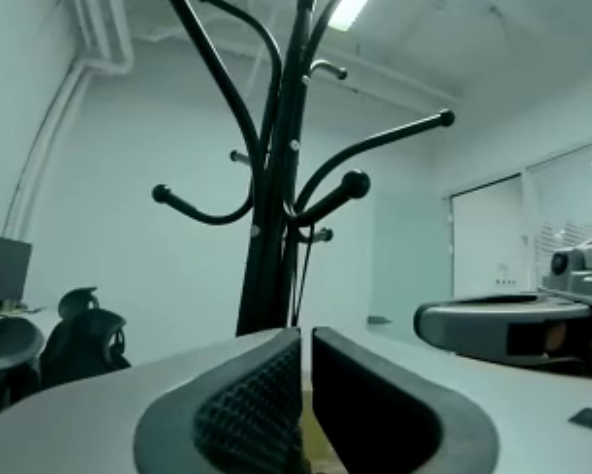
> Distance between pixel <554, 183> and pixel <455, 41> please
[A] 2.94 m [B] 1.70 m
B
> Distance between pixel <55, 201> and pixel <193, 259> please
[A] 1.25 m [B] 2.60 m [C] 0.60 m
A
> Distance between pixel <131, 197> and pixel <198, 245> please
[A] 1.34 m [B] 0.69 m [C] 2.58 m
B
